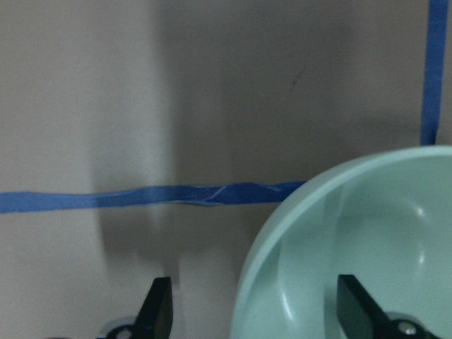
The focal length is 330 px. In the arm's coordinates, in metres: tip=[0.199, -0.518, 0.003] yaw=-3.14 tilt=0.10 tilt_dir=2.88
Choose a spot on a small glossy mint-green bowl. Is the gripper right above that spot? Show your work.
Small glossy mint-green bowl: pixel (371, 219)
Where the gripper would land: (253, 288)
Offset right in the image ≈ 0.058 m
Offset up in the image ≈ 0.032 m
Image right, in the arm's axes = (cos(yaw), sin(yaw)) = (cos(-3.14), sin(-3.14)) = (-1.000, -0.002)
Image up, in the arm's axes = (-sin(yaw), cos(yaw)) = (0.002, -1.000)
Move = offset right × image right + offset up × image up = 0.058 × (-1.000, -0.002) + 0.032 × (0.002, -1.000) = (-0.058, -0.032) m
Target = tip + move = (0.199, -0.518) + (-0.058, -0.032) = (0.141, -0.550) m
Distance to move = √((-0.058)² + (-0.032)²) = 0.066 m
Lined up (within 0.02 m)? 0.066 ≥ 0.02, so no
